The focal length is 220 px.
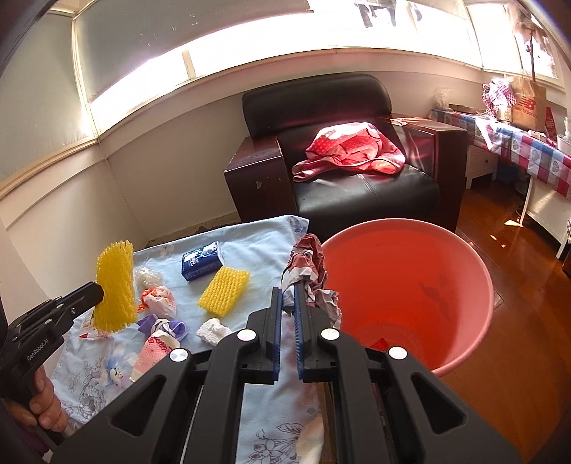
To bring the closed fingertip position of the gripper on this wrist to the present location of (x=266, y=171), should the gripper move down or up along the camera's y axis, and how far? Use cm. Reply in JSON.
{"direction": "up", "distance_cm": 22.2}

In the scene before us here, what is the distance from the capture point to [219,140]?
117.8 centimetres

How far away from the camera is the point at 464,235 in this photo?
85.5cm

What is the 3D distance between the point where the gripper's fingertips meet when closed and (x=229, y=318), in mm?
177

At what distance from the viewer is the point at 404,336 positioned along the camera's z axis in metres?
0.356

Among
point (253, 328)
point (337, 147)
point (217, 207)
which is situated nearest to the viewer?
point (253, 328)

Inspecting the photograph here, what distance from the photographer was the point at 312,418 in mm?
153

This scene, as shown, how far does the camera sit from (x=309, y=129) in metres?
0.998

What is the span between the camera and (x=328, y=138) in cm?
82.2

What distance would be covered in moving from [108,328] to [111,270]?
5.4cm

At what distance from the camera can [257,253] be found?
0.366m

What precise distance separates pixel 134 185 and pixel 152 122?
457 millimetres

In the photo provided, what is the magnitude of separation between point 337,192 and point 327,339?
710 millimetres

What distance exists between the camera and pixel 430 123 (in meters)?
0.672

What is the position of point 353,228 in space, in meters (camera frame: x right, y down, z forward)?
(0.092, -0.009, 0.294)

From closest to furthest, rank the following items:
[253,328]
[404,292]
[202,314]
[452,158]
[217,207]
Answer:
[253,328] < [202,314] < [404,292] < [452,158] < [217,207]

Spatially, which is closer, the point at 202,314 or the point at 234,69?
the point at 202,314

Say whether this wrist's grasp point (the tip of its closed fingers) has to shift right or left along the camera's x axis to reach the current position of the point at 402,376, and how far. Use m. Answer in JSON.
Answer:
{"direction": "right", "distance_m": 0.036}

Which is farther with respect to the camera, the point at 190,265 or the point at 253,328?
the point at 190,265

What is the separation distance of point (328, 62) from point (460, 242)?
1260 millimetres

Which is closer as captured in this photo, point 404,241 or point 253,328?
point 253,328

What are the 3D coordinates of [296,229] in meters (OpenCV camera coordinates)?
(0.020, -0.011, 0.417)

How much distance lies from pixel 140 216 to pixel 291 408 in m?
1.622

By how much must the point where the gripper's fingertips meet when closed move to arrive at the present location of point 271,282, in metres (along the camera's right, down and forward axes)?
(-0.021, 0.027, 0.165)

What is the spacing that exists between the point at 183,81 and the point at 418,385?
1495mm

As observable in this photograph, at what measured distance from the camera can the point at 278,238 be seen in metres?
0.380

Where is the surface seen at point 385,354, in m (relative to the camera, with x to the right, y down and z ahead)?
(0.036, 0.044, 0.067)
